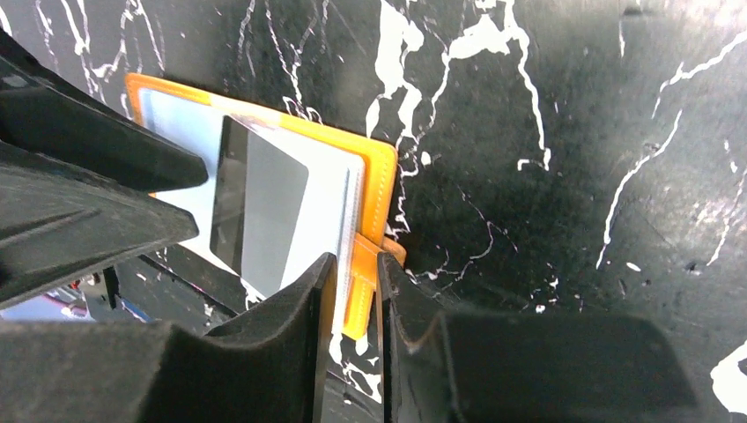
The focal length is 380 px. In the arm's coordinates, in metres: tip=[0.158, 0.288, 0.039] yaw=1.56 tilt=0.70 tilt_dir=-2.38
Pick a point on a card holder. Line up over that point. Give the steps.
Card holder: pixel (377, 153)
Where the gripper would land: (381, 238)
Gap right in the picture ≈ -0.002 m
Gap up in the picture ≈ 0.037 m
Picture right, in the arm's axes = (cos(yaw), sin(yaw)) = (cos(1.56), sin(1.56)) = (0.011, 1.000)
Picture up, in the arm's axes = (-sin(yaw), cos(yaw)) = (-1.000, 0.011)
Move = gap right · picture right + gap up · picture up = -0.002 · (0.011, 1.000) + 0.037 · (-1.000, 0.011) = (-0.037, -0.002) m
Goal = tip + move = (0.158, 0.288) + (-0.037, -0.002) = (0.121, 0.286) m
Distance to move = √((-0.037)² + (-0.002)²) = 0.037 m
Lined up to begin with (within 0.02 m)? 0.037 ≥ 0.02, so no
